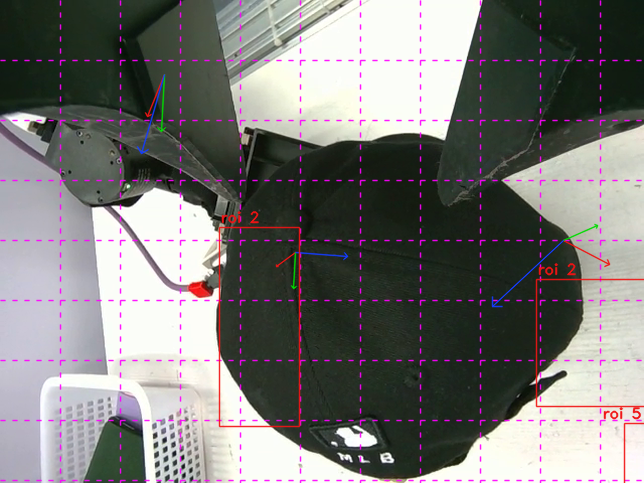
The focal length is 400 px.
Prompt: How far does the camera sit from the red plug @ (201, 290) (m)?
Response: about 0.382 m

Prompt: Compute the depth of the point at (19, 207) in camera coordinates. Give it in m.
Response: about 0.667 m

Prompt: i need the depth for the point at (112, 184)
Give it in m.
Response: about 0.294 m

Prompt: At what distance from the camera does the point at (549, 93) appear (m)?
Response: about 0.076 m

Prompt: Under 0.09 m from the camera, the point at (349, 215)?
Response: no

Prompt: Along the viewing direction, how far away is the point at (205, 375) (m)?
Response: about 0.534 m

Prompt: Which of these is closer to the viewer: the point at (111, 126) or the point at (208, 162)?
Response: the point at (111, 126)

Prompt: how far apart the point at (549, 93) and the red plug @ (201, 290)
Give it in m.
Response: about 0.357 m

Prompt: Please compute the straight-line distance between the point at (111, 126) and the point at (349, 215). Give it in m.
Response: about 0.100 m

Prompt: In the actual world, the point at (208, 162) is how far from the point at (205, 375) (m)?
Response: about 0.497 m

